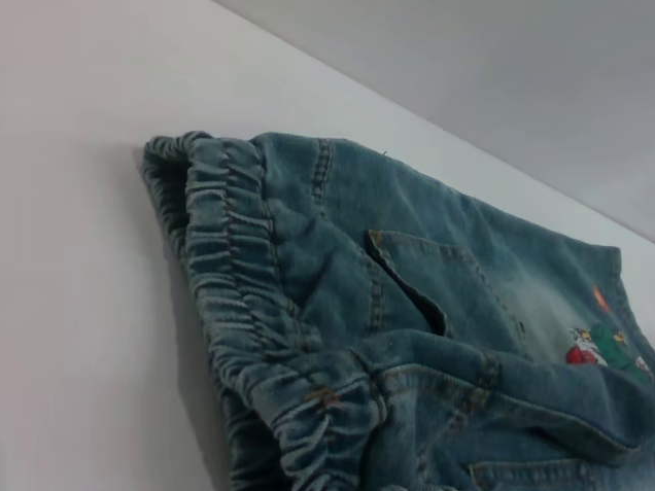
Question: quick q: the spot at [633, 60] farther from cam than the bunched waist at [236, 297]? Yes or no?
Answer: Yes

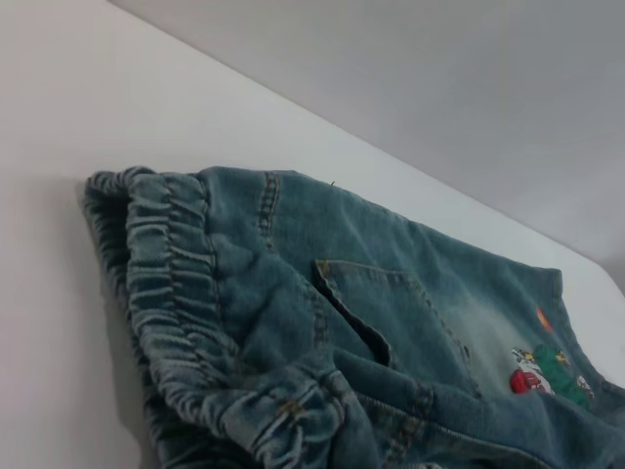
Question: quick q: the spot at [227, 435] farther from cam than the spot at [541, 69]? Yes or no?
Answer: No

